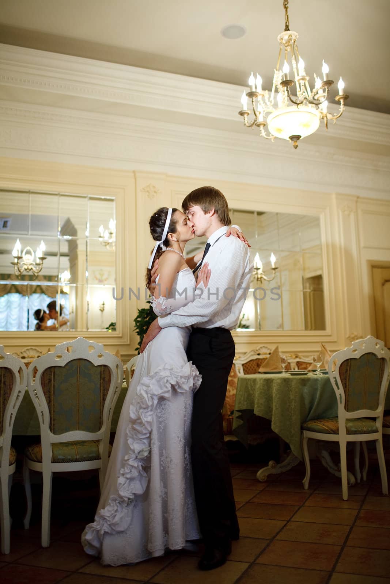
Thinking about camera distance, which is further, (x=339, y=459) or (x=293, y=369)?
(x=293, y=369)

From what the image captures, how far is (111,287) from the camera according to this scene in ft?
18.7

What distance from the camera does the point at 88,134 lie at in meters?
5.77

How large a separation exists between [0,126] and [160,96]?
1.81m

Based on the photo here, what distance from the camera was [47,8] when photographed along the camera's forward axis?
4.55 m

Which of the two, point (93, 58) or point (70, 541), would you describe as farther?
point (93, 58)

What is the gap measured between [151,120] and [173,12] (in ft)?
4.78

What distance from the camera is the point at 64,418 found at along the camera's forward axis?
8.41 feet

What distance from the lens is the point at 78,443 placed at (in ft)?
8.68

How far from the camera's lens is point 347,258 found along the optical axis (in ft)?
22.5

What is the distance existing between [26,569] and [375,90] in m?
6.22

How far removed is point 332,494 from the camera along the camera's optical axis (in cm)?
326

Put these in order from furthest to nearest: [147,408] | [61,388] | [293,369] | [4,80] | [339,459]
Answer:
[293,369], [4,80], [339,459], [61,388], [147,408]

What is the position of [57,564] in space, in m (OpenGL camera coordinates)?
(-0.60, -1.20, -2.16)

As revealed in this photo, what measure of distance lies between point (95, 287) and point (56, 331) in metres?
0.67

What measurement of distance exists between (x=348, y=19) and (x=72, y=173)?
330 cm

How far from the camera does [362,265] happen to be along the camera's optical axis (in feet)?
22.7

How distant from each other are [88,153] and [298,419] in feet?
13.0

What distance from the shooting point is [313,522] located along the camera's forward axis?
2.68m

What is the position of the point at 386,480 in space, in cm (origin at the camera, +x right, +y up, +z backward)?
(125, -124, -322)

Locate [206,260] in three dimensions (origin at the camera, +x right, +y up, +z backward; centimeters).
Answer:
(6, 15, -231)

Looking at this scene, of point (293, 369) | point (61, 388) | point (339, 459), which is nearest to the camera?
point (61, 388)
